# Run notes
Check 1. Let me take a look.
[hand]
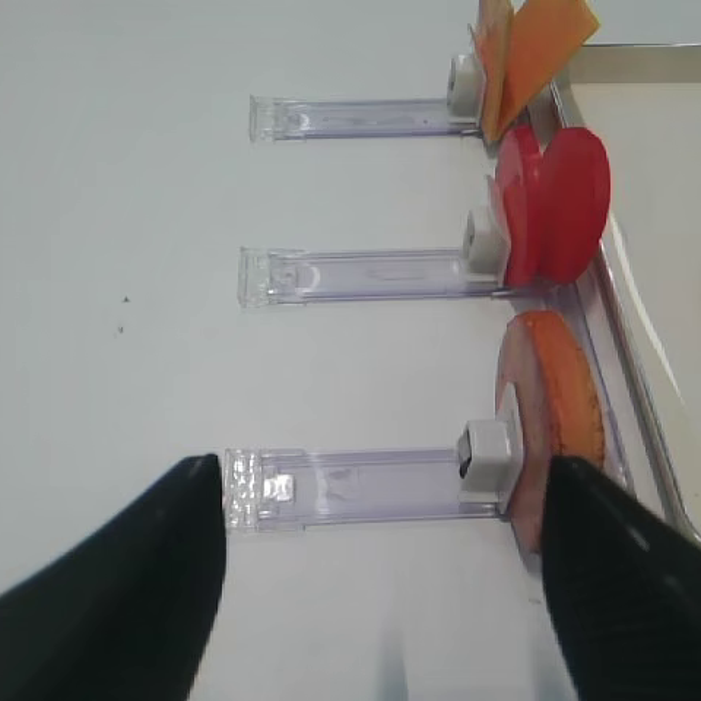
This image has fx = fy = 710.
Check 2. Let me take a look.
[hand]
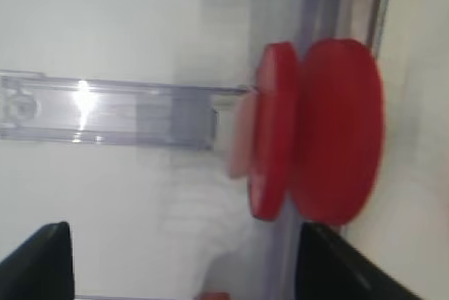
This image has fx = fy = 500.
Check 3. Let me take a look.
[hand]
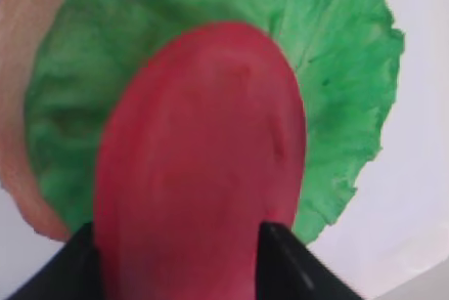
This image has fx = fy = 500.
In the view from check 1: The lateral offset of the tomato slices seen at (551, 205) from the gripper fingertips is 86 mm to the right.
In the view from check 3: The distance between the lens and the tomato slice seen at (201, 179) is 112 mm.
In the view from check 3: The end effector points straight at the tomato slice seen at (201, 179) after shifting 3 mm to the right and 18 mm up.
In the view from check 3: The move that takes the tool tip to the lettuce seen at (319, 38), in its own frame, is 38 mm to the right, 42 mm up and 38 mm forward.
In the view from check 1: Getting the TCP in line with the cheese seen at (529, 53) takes 95 mm to the right and 60 mm up.
